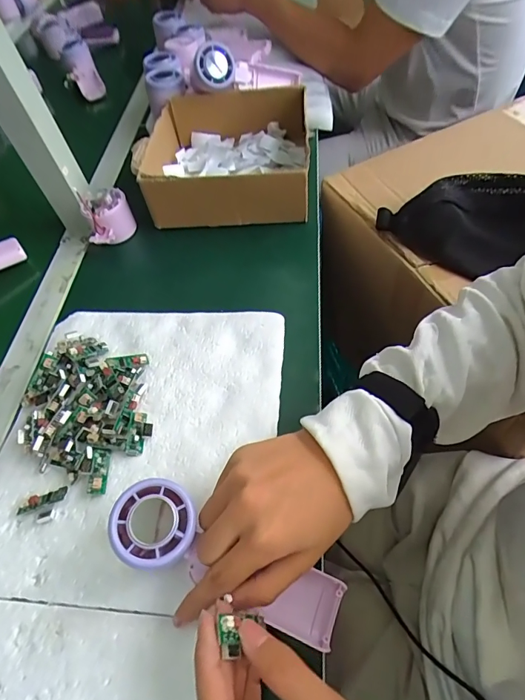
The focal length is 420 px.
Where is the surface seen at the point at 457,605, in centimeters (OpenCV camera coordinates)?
(16.5, 21.6, 35.4)

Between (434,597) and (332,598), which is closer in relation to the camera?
(332,598)

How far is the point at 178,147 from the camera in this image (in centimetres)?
61.7

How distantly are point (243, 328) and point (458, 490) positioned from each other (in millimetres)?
273

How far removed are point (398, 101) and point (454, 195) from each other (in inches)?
17.31

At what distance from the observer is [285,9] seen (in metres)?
0.655

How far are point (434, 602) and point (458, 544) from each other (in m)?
0.055

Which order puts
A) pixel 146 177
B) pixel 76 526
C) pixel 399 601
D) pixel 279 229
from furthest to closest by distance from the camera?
1. pixel 279 229
2. pixel 146 177
3. pixel 399 601
4. pixel 76 526

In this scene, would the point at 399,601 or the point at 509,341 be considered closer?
the point at 509,341

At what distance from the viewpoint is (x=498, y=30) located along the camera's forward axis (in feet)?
2.004

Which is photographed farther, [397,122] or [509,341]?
[397,122]

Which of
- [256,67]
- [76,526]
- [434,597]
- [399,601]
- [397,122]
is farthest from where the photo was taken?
[397,122]

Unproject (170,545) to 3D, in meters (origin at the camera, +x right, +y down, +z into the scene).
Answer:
(-0.060, 0.127, 0.273)

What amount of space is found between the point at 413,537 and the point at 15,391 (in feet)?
1.416

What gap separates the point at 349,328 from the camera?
0.674 meters

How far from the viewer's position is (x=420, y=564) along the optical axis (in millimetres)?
415

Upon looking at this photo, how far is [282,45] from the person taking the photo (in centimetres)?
70.8

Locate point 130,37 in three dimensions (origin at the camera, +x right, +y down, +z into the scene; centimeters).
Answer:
(-27.2, -64.1, 86.1)

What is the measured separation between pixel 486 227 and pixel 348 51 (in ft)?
1.366

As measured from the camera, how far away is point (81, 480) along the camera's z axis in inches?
13.80

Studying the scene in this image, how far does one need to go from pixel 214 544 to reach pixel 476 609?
0.752 ft

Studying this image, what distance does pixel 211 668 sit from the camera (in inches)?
8.43

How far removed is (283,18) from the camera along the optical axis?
669mm
